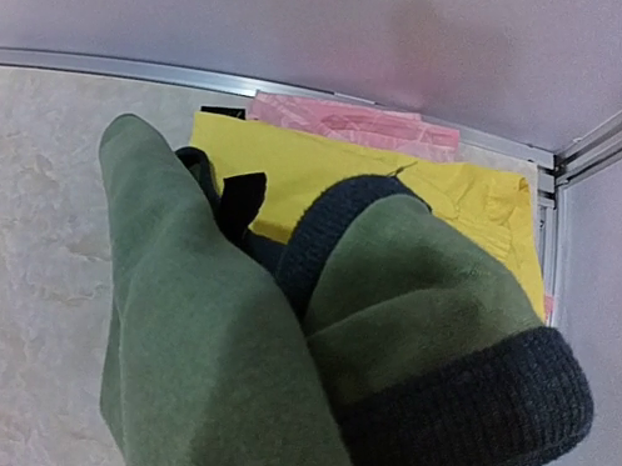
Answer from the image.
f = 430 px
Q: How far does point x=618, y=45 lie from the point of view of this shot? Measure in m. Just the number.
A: 0.256
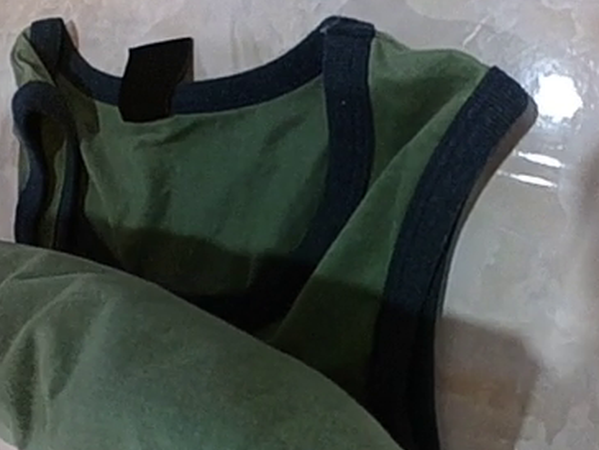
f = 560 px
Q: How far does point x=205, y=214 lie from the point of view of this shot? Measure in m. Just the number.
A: 0.249
